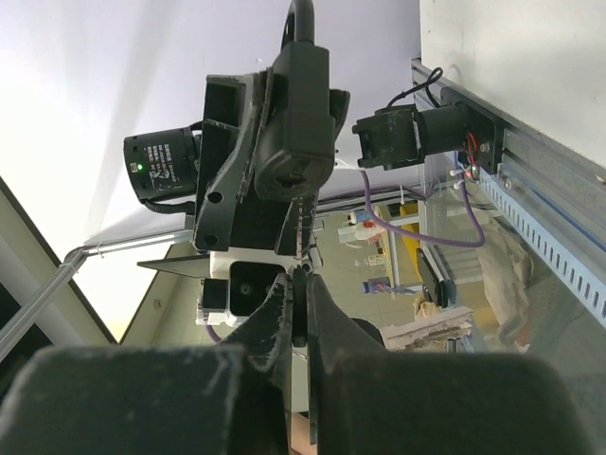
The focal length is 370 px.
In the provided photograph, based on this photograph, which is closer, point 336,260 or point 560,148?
point 560,148

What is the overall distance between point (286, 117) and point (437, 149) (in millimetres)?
429

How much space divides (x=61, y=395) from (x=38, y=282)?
2372 mm

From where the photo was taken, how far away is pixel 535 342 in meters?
0.44

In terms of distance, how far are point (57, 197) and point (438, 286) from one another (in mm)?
954

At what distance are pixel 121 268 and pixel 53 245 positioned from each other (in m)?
1.04

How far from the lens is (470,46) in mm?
462

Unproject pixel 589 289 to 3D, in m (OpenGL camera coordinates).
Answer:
(0.245, -0.051, -0.313)

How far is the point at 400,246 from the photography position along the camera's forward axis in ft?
7.40

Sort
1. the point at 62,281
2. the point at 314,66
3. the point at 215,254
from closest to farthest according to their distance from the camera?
1. the point at 314,66
2. the point at 215,254
3. the point at 62,281

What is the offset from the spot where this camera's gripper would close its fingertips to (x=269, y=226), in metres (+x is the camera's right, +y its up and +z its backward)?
(-0.022, 0.020, -0.093)

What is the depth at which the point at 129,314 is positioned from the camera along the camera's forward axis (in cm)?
314.2

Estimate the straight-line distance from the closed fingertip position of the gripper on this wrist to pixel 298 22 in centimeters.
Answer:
10.6

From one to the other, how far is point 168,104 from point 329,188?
1.345 ft

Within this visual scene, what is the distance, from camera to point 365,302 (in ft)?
10.17

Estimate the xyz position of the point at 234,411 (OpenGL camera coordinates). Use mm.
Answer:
(-6, -15, -31)

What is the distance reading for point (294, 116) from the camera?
135mm

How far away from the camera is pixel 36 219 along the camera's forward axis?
204.1cm

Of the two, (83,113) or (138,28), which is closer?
(138,28)

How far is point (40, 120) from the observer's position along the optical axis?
82.0 cm

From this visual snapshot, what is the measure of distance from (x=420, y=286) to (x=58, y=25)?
7.079 ft

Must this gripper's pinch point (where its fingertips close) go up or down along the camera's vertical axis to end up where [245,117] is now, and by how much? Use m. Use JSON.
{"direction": "up", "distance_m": 0.066}

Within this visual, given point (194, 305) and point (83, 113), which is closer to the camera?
point (83, 113)

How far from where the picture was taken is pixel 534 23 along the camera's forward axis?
321mm

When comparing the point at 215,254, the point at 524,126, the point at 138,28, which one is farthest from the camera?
the point at 138,28

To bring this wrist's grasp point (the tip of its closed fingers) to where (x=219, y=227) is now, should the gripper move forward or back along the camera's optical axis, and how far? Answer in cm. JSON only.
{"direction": "forward", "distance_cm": 7.0}

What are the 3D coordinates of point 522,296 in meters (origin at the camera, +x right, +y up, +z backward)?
(0.275, -0.083, -0.461)
